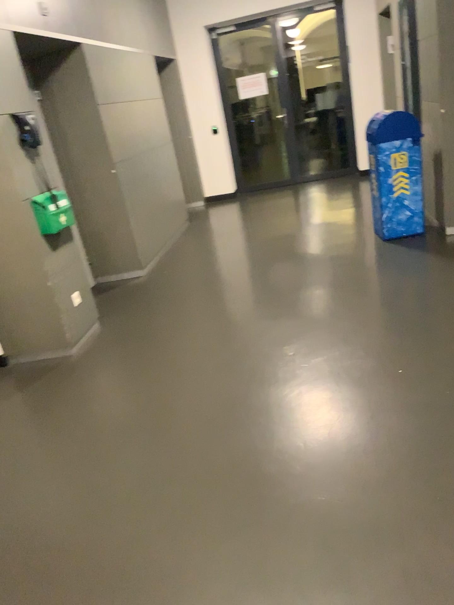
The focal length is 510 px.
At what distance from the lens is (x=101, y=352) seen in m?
3.48

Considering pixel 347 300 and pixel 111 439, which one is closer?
pixel 111 439

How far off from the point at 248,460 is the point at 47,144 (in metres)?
3.48

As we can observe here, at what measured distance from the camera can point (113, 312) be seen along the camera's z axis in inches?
165

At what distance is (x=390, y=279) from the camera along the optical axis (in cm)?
365

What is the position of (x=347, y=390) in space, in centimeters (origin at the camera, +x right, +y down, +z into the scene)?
(60, 46, 247)

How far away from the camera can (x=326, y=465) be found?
201cm

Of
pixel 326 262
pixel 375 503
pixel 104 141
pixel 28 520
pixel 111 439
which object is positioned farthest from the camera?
pixel 104 141

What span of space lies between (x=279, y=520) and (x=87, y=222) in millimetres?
3560

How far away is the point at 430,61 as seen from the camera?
382 cm

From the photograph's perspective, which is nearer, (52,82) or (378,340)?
(378,340)

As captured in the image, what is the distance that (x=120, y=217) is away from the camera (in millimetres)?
4762

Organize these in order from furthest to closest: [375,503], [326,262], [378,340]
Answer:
1. [326,262]
2. [378,340]
3. [375,503]

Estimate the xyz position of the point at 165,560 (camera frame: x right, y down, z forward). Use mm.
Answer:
(-207, 908, 1736)

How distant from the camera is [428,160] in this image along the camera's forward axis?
4.12 meters

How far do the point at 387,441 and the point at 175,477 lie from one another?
2.93ft

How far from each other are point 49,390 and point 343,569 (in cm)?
213

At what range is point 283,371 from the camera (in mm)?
2754

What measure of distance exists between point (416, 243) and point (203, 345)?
217cm

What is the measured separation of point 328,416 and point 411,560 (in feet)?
2.64

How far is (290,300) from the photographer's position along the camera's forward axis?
3641 mm

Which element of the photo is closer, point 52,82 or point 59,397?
point 59,397

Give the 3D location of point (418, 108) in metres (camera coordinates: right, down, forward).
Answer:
(1.58, -1.54, 4.15)
